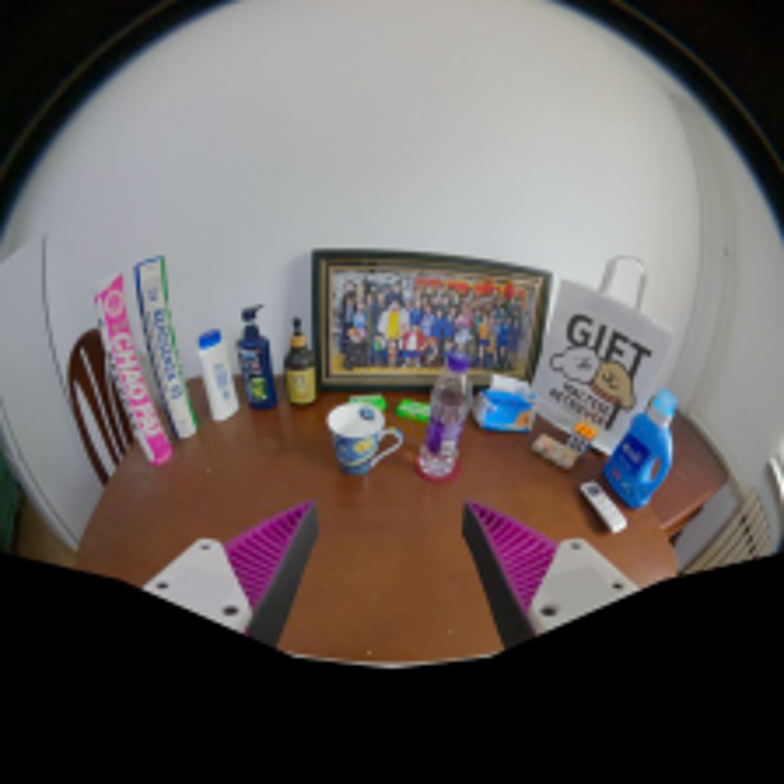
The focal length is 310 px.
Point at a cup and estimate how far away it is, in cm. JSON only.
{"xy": [358, 442], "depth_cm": 46.9}
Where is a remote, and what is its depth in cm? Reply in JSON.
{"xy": [610, 516], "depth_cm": 42.0}
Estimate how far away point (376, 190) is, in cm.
60.9
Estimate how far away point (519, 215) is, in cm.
66.7
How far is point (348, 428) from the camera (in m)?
0.539
